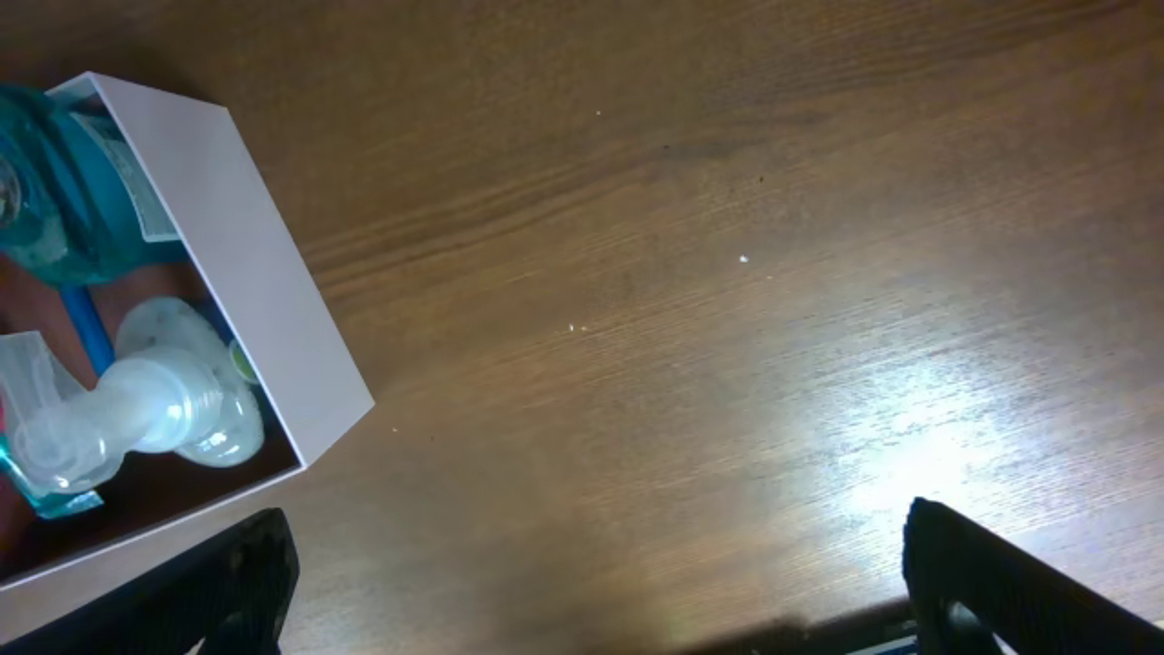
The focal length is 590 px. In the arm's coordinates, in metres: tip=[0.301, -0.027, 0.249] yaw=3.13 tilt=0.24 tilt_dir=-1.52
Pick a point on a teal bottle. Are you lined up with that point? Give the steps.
Teal bottle: pixel (82, 211)
Where the gripper would land: (585, 301)
Gap right in the picture: about -0.195 m
Gap up in the picture: about 0.052 m
Picture right, in the arm's axes = (cos(yaw), sin(yaw)) = (cos(3.13), sin(3.13)) = (-1.000, 0.012)
Picture up, in the arm's axes = (-sin(yaw), cos(yaw)) = (-0.012, -1.000)
Move = gap right * picture right + gap up * picture up = -0.195 * (-1.000, 0.012) + 0.052 * (-0.012, -1.000) = (0.194, -0.054) m
New position = tip + move = (0.301, -0.027) + (0.194, -0.054) = (0.495, -0.081) m
Length of the move = sqrt(0.194^2 + (-0.054)^2) = 0.201 m
Lined up (within 0.02 m)? 0.201 >= 0.02, so no
